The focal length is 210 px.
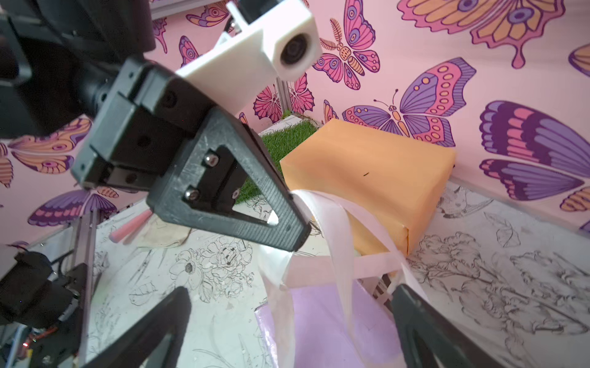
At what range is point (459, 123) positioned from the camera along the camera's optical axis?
0.410 meters

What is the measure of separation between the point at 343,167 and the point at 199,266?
337mm

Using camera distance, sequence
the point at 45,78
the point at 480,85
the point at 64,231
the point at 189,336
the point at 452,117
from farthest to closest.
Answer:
the point at 64,231 > the point at 452,117 > the point at 480,85 > the point at 189,336 > the point at 45,78

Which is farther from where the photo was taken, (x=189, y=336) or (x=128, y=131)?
(x=189, y=336)

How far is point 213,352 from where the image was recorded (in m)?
0.310

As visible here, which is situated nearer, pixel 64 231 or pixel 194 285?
pixel 194 285

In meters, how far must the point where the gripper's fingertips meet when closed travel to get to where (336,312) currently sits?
0.184

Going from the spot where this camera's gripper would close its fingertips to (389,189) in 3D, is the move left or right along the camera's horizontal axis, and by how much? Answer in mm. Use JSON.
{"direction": "right", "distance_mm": 138}

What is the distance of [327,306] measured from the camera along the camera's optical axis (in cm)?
25.1

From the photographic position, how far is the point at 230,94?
0.137 meters

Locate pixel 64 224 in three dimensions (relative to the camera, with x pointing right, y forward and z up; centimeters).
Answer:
(-66.1, 60.7, -12.0)

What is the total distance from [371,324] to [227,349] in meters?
0.218

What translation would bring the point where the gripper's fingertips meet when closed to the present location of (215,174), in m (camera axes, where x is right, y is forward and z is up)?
(-0.043, 0.024, 0.054)

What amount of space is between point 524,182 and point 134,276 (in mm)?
774

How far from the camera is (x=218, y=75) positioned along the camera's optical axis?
0.126 meters

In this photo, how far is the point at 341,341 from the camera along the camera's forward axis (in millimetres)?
224

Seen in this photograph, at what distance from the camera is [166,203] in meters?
0.112

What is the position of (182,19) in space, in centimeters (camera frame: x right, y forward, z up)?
(-29.7, 57.6, 41.9)

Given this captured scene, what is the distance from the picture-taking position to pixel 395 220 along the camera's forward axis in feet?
0.836

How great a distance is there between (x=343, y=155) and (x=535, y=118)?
0.300 metres

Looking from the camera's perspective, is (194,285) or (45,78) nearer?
(45,78)

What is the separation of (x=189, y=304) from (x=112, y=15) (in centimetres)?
15.4

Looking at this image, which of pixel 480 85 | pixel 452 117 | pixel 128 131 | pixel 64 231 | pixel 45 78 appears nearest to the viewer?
pixel 128 131

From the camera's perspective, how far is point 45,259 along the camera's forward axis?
0.365m

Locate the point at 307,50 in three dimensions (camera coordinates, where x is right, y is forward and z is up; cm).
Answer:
(1.1, 13.4, 7.8)

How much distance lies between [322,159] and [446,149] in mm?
189

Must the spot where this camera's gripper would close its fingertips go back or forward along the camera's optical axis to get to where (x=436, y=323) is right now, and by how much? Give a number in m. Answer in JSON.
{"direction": "back", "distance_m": 0.025}
